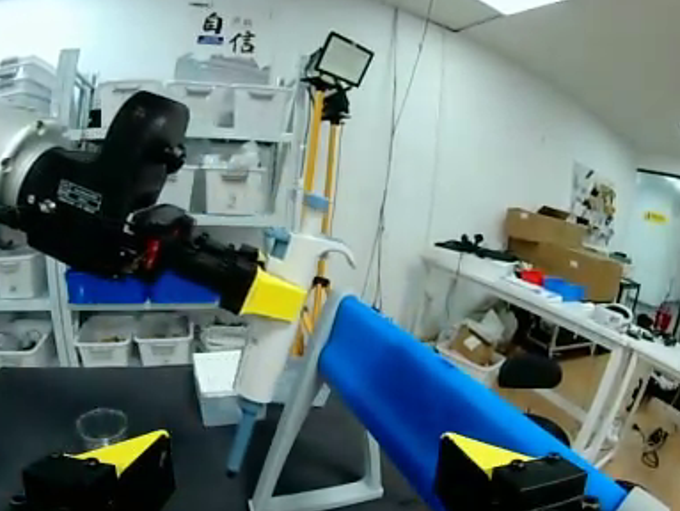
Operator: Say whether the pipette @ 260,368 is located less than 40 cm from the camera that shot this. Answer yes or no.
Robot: yes
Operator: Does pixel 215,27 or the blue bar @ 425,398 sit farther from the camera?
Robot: Pixel 215,27, by depth.
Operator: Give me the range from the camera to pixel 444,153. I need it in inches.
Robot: About 110.7 in from the camera.
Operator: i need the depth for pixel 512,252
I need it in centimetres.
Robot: Approximately 317.6 cm.
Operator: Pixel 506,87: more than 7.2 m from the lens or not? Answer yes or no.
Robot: no
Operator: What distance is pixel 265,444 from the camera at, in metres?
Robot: The depth is 0.477 m.
